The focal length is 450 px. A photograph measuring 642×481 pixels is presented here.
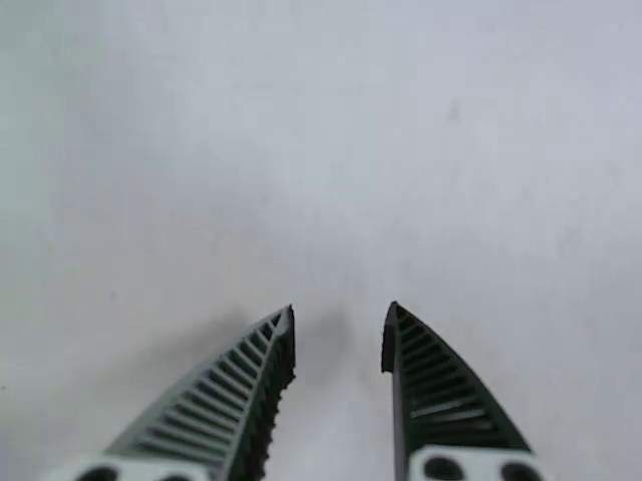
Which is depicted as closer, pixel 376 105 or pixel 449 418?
pixel 449 418

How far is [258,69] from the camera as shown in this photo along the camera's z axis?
0.458 ft

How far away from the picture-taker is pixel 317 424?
13.4 cm

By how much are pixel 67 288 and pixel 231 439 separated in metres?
0.081

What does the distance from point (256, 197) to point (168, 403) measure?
6.8cm

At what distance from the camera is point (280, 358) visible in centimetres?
10.9

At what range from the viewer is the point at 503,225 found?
0.141 metres

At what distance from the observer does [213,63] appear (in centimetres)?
13.9

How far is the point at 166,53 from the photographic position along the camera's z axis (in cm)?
13.8

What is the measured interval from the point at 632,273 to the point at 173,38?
16.0 cm

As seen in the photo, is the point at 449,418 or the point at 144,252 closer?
the point at 449,418

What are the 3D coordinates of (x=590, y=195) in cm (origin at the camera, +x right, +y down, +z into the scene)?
(8.5, -1.4, 14.3)

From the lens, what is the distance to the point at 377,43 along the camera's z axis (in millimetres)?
142

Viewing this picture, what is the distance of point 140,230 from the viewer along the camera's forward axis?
0.135m

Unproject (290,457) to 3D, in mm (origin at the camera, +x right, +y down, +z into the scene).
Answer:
(-9, 63, 133)

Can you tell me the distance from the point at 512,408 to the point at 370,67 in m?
0.113

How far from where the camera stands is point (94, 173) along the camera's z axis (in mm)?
135

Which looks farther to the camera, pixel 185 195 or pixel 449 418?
pixel 185 195

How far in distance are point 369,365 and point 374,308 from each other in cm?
1.7

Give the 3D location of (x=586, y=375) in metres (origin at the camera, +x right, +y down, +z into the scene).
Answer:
(0.081, 0.041, 0.139)
